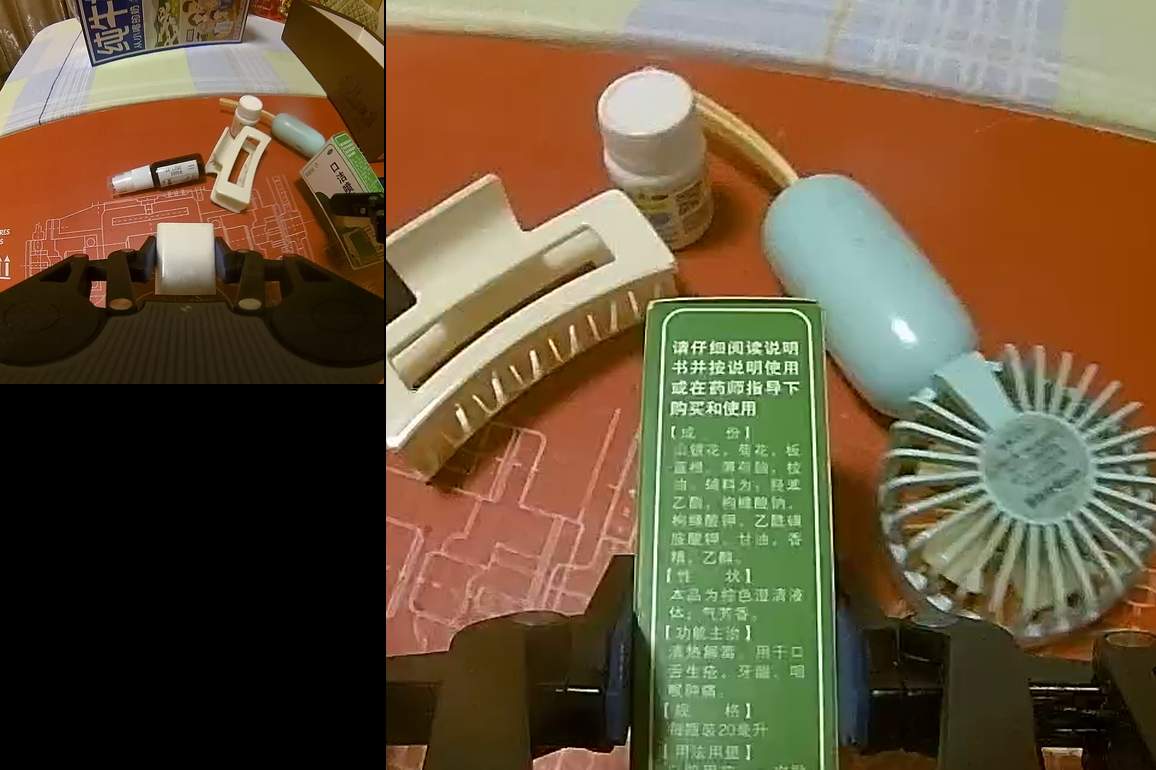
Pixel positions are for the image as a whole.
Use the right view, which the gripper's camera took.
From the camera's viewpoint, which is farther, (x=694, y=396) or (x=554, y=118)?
(x=554, y=118)

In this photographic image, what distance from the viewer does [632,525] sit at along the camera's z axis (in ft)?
0.698

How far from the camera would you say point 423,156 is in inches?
10.68

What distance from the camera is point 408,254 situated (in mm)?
209

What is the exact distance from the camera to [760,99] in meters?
0.276

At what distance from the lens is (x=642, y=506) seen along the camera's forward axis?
4.83 inches

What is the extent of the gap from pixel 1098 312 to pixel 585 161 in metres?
0.157

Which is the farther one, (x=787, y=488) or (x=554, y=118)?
(x=554, y=118)

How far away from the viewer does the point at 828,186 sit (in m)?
0.225

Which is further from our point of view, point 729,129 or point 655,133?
point 729,129

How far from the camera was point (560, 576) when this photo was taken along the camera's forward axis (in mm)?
207

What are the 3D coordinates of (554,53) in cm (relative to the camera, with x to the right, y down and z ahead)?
(-7.3, -11.4, 29.0)

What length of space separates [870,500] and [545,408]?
8.5 cm

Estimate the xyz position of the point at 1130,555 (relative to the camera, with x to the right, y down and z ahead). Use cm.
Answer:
(7.3, 3.5, 17.1)

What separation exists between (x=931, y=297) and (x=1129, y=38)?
0.514 ft

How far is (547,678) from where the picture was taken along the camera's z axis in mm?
94

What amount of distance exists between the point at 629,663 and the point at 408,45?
0.273m

